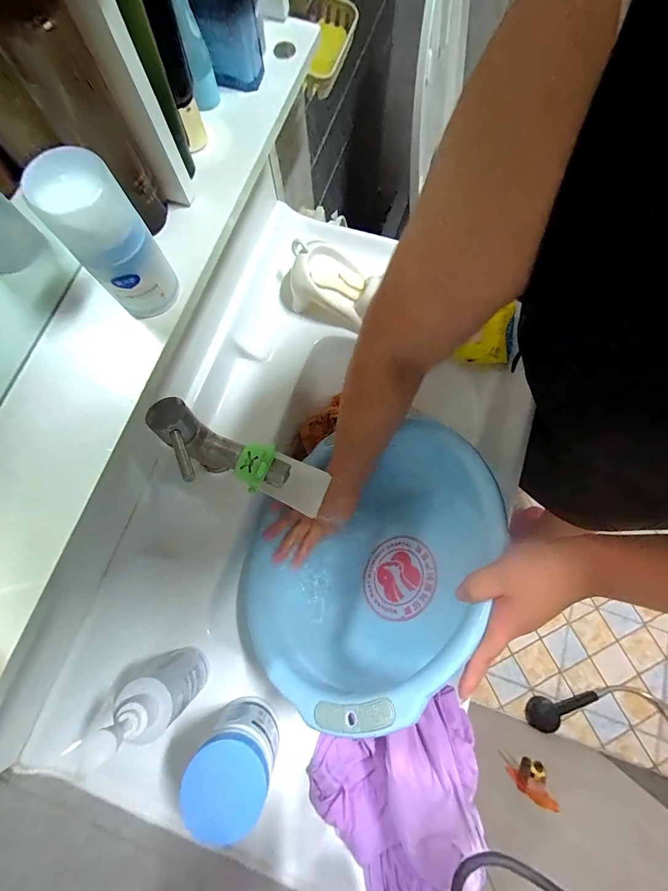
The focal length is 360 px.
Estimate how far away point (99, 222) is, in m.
0.213
